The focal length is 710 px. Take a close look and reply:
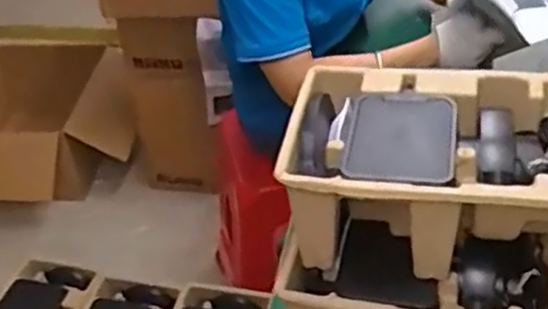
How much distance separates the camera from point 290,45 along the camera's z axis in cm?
106.1

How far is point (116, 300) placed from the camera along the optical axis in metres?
1.111

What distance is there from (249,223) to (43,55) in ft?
3.087

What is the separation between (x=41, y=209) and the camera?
2065 mm

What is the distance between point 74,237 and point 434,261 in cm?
166.3

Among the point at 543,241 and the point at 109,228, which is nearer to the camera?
the point at 543,241

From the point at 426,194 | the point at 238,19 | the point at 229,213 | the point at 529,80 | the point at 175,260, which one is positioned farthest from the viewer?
the point at 175,260

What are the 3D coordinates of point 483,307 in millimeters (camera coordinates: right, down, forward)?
(161, 118, 536)

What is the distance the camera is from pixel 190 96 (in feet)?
6.252

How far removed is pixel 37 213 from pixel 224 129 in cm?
64.7

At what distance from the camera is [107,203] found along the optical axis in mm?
2064

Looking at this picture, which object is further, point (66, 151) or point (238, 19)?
point (66, 151)

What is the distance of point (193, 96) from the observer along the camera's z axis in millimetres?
1893

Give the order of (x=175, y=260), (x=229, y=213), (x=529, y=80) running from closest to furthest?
(x=529, y=80)
(x=229, y=213)
(x=175, y=260)

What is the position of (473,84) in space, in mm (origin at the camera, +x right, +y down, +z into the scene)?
(158, -55, 551)

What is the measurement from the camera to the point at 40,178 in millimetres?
2043

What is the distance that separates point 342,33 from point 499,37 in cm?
25.7

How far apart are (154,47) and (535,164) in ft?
4.740

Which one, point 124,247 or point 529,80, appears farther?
point 124,247

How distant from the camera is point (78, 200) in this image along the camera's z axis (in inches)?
81.99

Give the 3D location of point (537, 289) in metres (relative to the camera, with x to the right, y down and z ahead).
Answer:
(0.209, 0.107, 0.550)

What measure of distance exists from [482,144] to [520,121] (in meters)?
0.046

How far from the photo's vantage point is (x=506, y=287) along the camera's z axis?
576 millimetres
